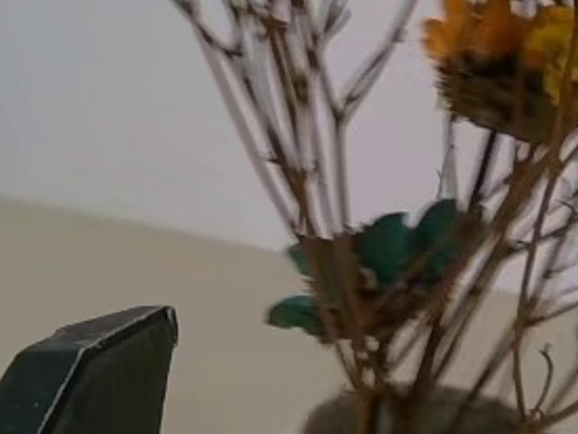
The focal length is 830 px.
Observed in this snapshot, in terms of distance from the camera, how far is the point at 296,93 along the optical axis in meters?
0.186

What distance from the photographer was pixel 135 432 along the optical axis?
8.8 cm

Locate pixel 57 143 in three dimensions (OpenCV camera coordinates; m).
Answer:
(-0.231, -0.074, 0.863)

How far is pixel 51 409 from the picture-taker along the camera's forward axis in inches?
2.75

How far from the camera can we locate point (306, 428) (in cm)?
19.2

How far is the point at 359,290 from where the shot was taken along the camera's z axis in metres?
0.174

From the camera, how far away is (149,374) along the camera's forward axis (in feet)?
0.309

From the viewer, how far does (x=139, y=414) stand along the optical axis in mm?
90

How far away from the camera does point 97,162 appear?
844mm

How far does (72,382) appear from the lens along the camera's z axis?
7.3 centimetres
